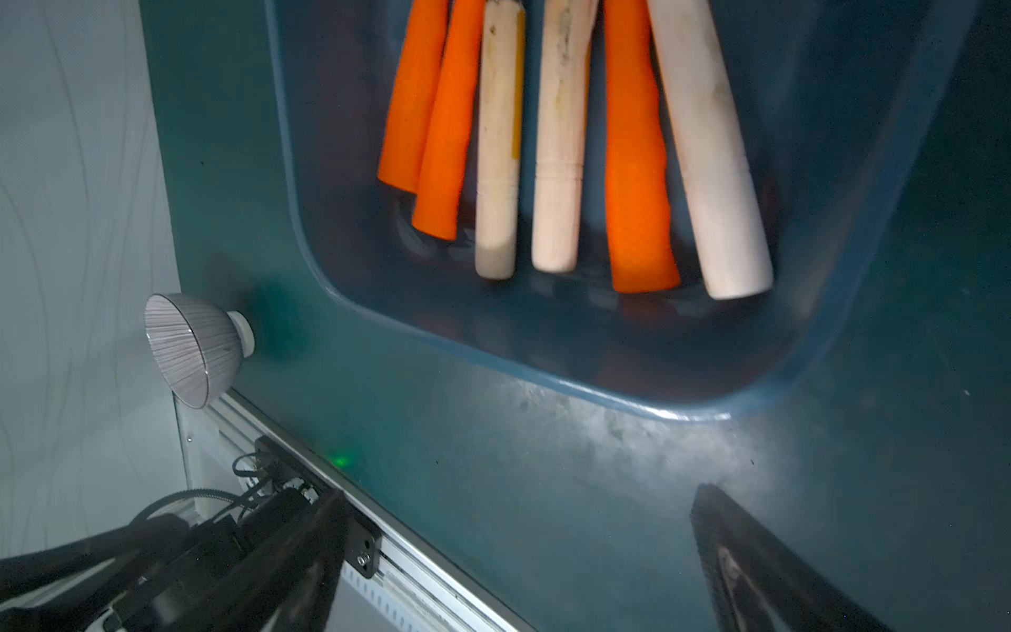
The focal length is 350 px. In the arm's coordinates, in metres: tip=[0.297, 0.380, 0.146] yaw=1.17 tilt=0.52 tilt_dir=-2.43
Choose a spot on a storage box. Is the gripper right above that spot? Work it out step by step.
Storage box: at (546, 374)
Where the gripper would land: (612, 356)
Gap right in the picture ≈ -0.013 m
Gap up in the picture ≈ 0.013 m, after correcting for the viewing angle (in raw pixels, the point is below the landing spot)
Picture right, in the arm's axes = (cos(yaw), sin(yaw)) = (cos(1.17), sin(1.17)) = (0.390, 0.921)
Picture up, in the arm's axes = (-sin(yaw), cos(yaw)) = (-0.921, 0.390)
Move = gap right × picture right + gap up × picture up = -0.013 × (0.390, 0.921) + 0.013 × (-0.921, 0.390) = (-0.017, -0.007) m
Target = tip + move = (0.297, 0.380) + (-0.017, -0.007) = (0.280, 0.373) m
Distance to move = √((-0.017)² + (-0.007)²) = 0.018 m
Lined up (within 0.02 m)? 0.018 < 0.02, so yes
